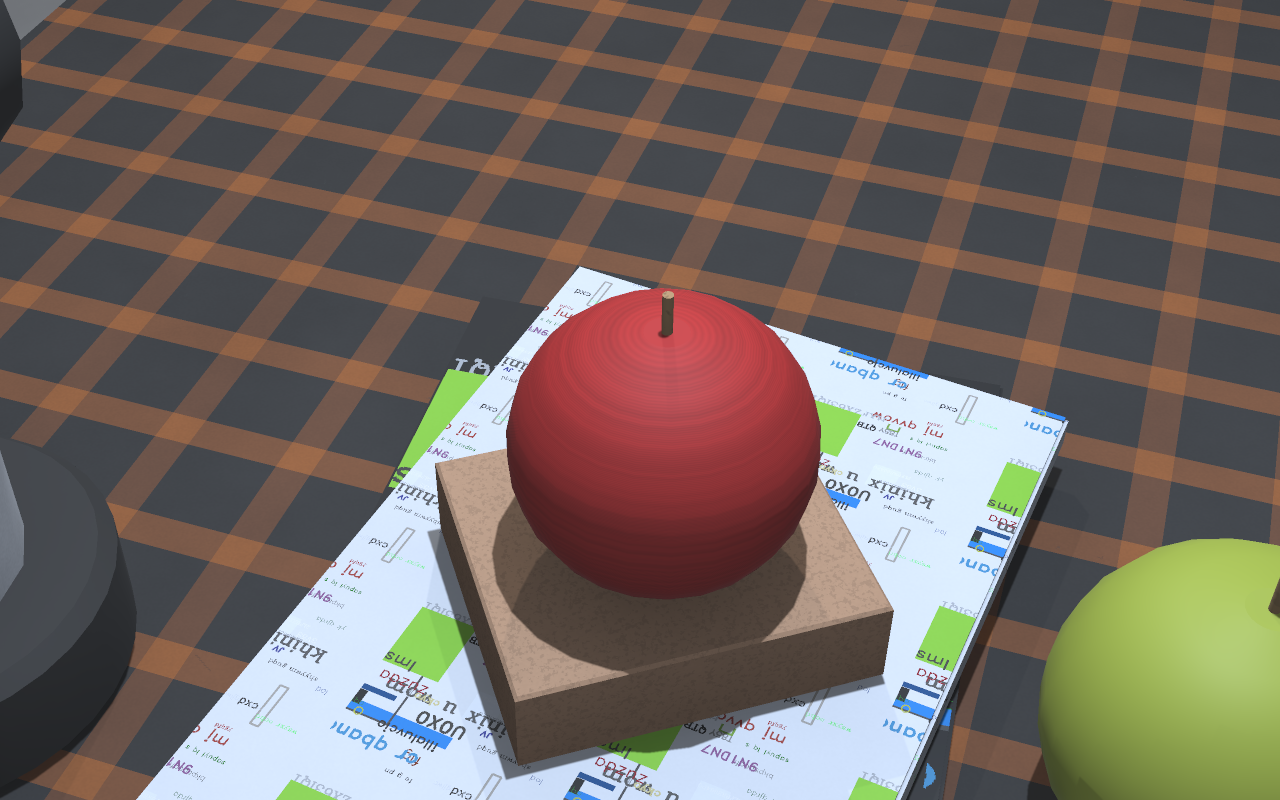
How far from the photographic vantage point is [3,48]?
1.147 feet

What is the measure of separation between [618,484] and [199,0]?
0.412 m

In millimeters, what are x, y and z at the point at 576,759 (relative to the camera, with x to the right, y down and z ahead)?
(-15, 82, 404)

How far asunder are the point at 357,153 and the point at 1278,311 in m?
0.314

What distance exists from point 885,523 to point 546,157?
0.220m

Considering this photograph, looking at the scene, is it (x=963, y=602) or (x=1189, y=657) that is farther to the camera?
(x=963, y=602)

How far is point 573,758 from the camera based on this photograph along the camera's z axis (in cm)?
40.4

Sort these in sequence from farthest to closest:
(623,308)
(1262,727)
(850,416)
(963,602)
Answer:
(850,416), (963,602), (623,308), (1262,727)

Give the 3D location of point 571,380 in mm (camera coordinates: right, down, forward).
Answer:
(-15, -4, 374)

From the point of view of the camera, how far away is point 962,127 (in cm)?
63.8

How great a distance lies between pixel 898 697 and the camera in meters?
0.419

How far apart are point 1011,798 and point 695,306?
0.144 meters

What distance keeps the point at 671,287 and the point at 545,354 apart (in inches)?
7.26

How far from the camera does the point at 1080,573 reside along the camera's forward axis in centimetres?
47.7

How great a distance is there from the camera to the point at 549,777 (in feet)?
1.313

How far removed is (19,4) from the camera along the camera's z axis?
202.1cm

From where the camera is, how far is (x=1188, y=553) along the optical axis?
1.266ft

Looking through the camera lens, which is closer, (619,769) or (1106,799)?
(1106,799)

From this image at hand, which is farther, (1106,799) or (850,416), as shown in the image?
(850,416)

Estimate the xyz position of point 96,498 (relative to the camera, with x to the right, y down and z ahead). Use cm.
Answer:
(-13.8, 2.5, 44.6)

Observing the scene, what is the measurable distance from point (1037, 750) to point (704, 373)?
0.458 ft

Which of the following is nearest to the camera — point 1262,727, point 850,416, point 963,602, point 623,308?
point 1262,727

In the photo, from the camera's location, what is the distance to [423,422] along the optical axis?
501 mm
